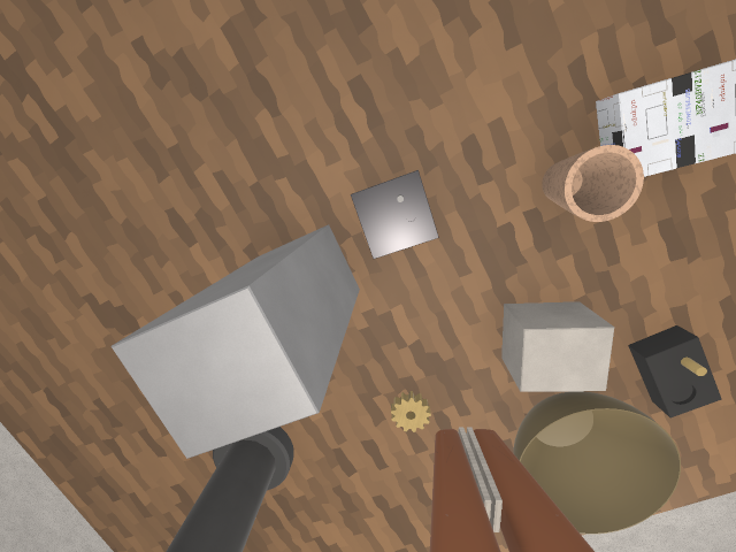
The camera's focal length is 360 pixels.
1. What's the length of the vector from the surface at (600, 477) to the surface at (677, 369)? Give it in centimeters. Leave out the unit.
13.2
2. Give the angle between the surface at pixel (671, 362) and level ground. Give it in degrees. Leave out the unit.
0
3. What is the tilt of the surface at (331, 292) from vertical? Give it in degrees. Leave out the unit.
0
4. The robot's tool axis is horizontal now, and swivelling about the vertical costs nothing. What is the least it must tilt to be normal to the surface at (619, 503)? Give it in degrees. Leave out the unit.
15
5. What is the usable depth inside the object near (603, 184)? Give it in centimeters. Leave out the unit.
6.1
